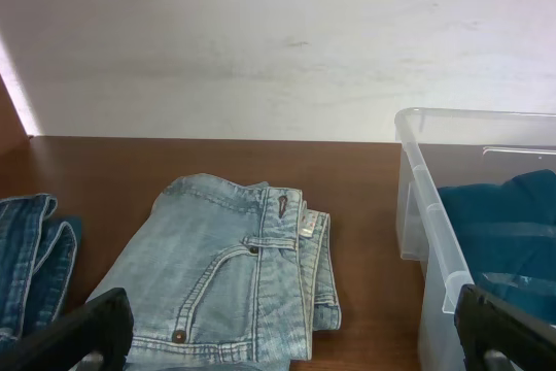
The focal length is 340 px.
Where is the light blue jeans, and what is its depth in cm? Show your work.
Location: (218, 269)
Endpoints: (109, 272), (332, 272)
Span in pixels = 332 - 109 = 223 px
Real span ~ 19.7 cm
Depth = focal length * real span / span in pixels = 340 * 19.7 / 223 = 30.0 cm
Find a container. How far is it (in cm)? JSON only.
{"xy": [467, 147], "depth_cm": 36.0}
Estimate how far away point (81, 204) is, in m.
0.449
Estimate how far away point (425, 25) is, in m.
0.523
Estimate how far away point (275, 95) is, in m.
0.597
